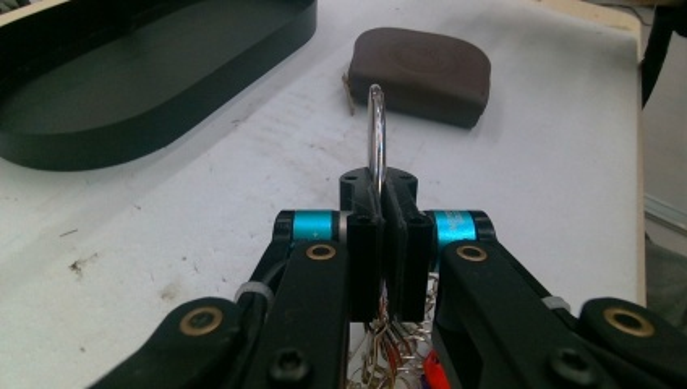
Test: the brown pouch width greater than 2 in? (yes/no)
Yes

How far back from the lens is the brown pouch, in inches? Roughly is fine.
10

